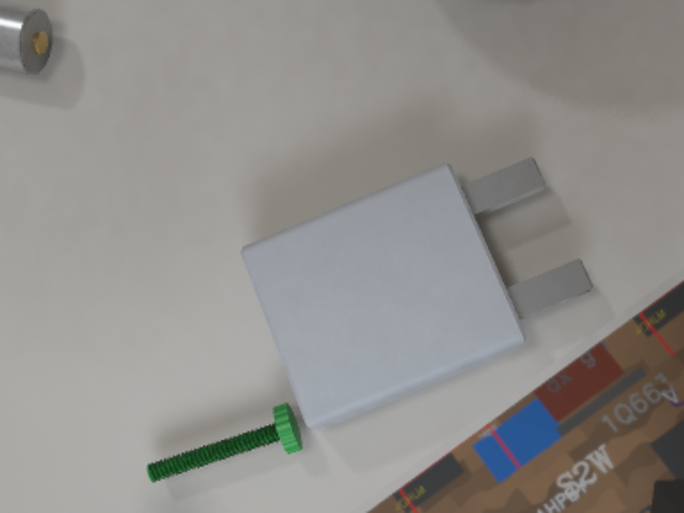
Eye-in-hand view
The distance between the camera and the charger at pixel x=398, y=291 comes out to 0.177 m.
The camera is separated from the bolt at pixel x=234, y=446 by 0.182 m.
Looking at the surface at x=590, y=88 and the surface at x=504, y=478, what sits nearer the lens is the surface at x=590, y=88.
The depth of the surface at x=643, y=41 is 0.194 m.
